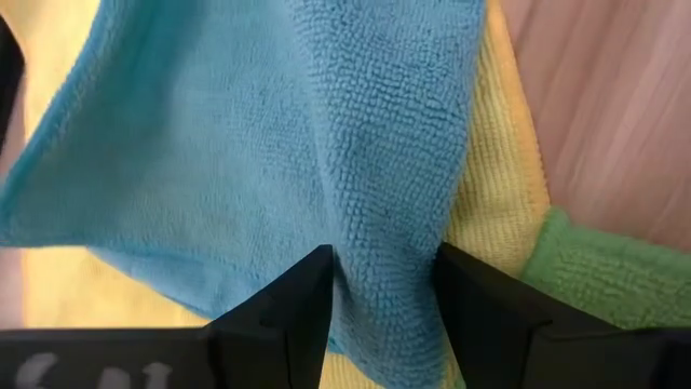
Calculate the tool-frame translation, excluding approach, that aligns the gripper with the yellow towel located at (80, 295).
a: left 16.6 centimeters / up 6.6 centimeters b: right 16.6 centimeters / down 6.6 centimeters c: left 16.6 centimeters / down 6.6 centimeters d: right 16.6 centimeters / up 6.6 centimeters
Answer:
c
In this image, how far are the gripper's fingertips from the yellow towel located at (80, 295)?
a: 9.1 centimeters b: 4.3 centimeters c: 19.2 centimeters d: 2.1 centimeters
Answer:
c
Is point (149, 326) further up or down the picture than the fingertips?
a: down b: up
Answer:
a
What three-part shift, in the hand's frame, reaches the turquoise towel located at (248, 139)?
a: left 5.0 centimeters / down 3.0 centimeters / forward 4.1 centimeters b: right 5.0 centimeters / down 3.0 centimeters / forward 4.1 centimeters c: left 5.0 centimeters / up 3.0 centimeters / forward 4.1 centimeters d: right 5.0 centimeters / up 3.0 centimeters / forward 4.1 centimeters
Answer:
c
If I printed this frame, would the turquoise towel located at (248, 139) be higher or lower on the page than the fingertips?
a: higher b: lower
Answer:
a
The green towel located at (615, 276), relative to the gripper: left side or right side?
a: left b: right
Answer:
b
